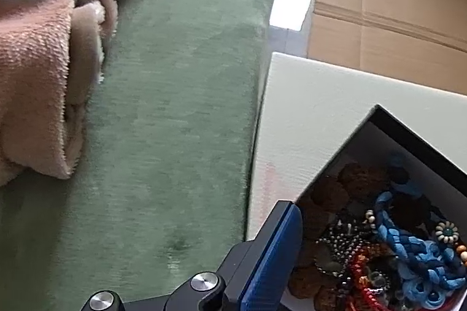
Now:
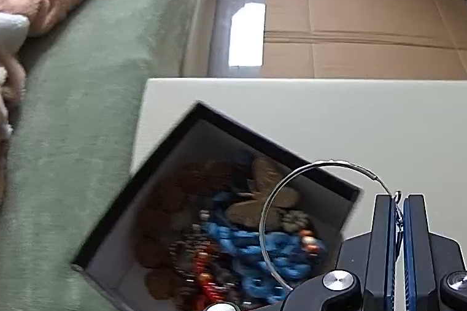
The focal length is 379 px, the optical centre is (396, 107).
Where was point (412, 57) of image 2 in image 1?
[453, 60]
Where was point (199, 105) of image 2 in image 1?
[378, 107]
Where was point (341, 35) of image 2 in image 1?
[390, 23]
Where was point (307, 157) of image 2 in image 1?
hidden
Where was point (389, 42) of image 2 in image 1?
[434, 40]
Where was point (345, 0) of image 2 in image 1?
out of view
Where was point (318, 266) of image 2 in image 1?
out of view
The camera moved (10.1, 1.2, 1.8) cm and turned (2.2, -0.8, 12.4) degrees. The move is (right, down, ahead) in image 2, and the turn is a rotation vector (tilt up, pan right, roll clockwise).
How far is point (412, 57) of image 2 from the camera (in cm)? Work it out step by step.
In image 1: (453, 60)
Lens distortion: small
With the camera's turn undone = (453, 60) rotated by (-2.2, 0.8, -12.4) degrees = (448, 63)
Parallax in x = 448 - 412 = 36 px
Pixels from centre = 448 - 396 = 52 px
Depth = (focal length * move right - pixels from centre * move ahead) / parallax = (379 * 10.1 - 52 * 1.8) / 36 = (3827.9 - 93.6) / 36 = 3734.3 / 36 = 103.7 cm
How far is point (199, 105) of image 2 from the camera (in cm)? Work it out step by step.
In image 1: (378, 107)
Lens distortion: too large to triangulate
Depth by eye ≈ 18.6 cm
